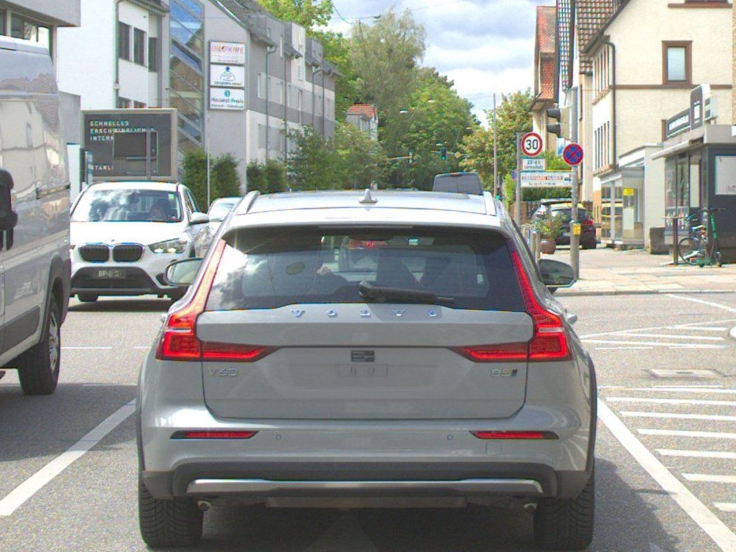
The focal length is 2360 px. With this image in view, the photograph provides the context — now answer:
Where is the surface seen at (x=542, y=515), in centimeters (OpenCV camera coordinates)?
(65, 88, 877)

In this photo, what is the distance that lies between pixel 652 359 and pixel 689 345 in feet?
6.63

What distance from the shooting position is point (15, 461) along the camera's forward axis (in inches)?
511

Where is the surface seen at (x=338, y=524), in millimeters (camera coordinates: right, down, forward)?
(-111, 936, 9006)

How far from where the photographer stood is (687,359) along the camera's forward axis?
20.6m

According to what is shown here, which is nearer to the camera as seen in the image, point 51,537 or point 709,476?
point 51,537

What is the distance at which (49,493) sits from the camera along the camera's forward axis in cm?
1162

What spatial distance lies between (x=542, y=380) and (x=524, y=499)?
0.44 meters

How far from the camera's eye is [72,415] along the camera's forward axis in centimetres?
1555

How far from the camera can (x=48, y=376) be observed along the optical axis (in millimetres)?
17161

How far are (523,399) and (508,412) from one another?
3.0 inches

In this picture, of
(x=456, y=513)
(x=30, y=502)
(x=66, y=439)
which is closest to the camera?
(x=456, y=513)

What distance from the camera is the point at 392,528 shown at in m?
9.03

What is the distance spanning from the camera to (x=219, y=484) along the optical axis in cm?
864

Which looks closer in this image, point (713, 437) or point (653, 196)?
point (713, 437)

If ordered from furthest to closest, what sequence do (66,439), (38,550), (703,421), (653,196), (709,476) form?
1. (653,196)
2. (703,421)
3. (66,439)
4. (709,476)
5. (38,550)

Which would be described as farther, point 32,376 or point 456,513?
point 32,376

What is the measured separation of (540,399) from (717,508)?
2.83m

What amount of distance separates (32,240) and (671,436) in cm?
417

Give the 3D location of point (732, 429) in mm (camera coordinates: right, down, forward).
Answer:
(2262, 947, 14647)

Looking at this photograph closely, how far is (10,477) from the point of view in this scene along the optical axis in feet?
40.2

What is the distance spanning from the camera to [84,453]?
1346 centimetres

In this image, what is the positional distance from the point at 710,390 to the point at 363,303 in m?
7.04
